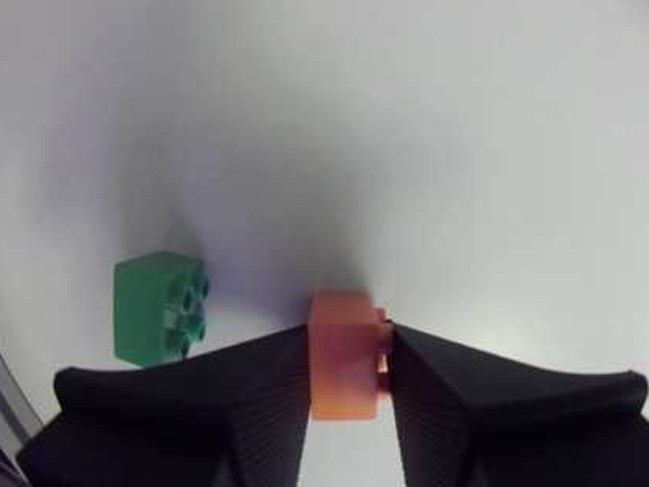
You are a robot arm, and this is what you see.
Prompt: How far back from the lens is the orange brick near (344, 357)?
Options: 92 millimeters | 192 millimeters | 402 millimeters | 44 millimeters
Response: 92 millimeters

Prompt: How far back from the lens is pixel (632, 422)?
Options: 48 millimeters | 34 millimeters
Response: 34 millimeters

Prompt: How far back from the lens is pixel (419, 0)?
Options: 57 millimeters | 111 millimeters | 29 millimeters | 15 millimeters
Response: 111 millimeters

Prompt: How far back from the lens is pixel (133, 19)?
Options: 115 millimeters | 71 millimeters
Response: 115 millimeters

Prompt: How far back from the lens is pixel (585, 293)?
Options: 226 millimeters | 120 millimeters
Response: 120 millimeters

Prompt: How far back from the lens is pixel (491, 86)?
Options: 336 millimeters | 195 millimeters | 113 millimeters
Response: 113 millimeters

